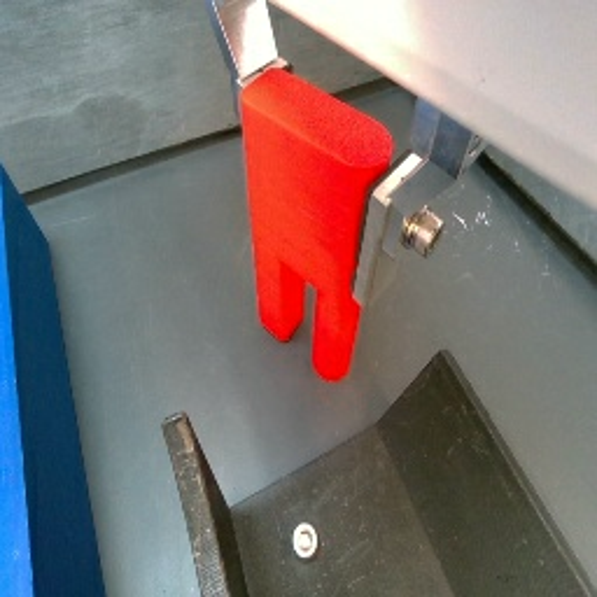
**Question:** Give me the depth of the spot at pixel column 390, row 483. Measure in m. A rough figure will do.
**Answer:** approximately 0.15 m

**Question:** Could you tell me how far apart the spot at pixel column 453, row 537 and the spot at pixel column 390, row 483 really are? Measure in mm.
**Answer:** approximately 27 mm

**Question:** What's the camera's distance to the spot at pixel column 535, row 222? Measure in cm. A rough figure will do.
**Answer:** approximately 23 cm

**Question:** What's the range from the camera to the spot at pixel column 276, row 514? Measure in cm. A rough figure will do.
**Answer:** approximately 15 cm

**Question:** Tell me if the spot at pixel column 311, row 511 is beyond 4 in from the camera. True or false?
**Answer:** true

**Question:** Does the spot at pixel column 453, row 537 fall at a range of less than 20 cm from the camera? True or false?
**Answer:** true

